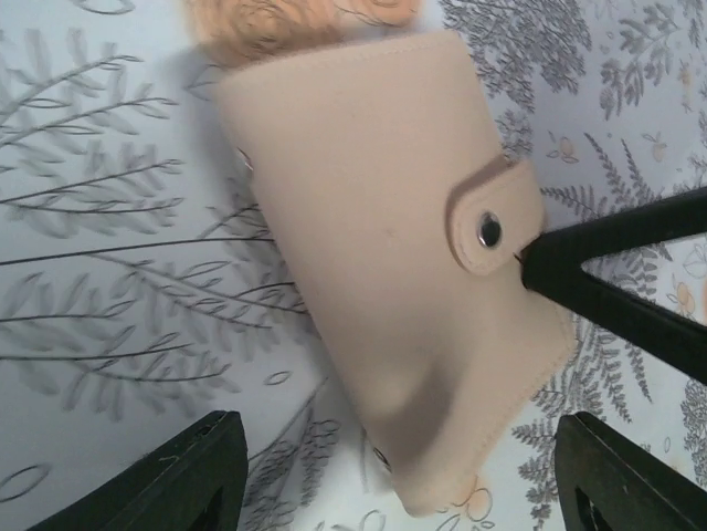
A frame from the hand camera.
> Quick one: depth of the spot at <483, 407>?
The depth is 125 mm.
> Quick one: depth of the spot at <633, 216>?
The depth is 120 mm.
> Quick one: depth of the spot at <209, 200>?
The depth is 105 mm.
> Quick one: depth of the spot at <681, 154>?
The depth is 226 mm.
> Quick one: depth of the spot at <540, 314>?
The depth is 146 mm.
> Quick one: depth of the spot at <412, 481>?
The depth is 110 mm.
